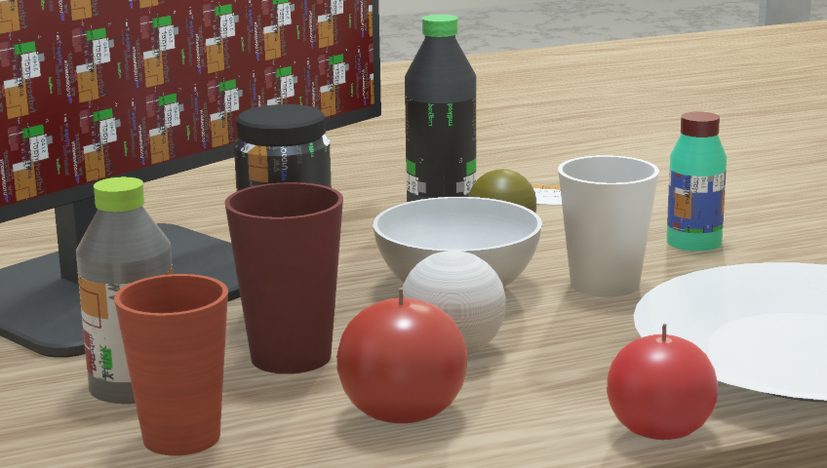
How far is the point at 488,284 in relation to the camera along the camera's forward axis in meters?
0.98

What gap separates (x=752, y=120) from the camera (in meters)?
1.57

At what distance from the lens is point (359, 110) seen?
128.0 centimetres

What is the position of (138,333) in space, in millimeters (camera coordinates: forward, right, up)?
(846, -155, -56)

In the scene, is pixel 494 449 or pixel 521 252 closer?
pixel 494 449

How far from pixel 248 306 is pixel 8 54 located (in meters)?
0.24

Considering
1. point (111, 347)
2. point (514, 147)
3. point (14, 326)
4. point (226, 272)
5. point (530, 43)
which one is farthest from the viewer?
point (530, 43)

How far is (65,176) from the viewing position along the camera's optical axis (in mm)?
1071

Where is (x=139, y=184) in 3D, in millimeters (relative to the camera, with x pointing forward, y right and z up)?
(925, -169, 30)

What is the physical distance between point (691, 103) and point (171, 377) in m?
0.93

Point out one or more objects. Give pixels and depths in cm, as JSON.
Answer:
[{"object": "bottle", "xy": [440, 115], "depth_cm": 126.3}]

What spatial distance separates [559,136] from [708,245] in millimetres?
358

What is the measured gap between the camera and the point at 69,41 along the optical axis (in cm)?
104.9

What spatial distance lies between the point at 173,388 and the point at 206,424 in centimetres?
3.4

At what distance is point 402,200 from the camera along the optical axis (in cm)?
133.0

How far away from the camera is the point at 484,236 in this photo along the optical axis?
116.1 centimetres

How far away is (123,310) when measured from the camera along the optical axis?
0.85 meters

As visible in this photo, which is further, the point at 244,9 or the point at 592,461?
the point at 244,9
